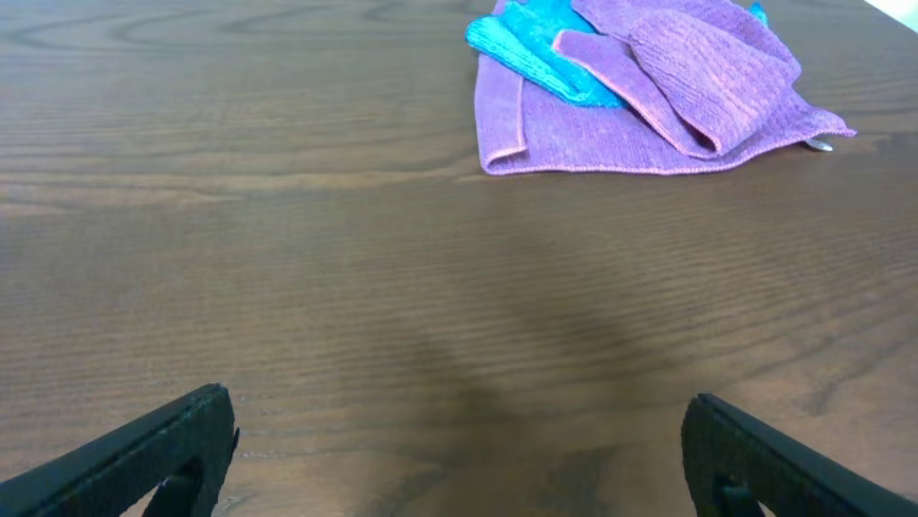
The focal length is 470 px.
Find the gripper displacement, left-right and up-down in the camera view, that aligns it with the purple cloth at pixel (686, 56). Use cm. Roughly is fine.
right by 16, up by 6

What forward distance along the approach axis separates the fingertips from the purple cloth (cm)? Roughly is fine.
28

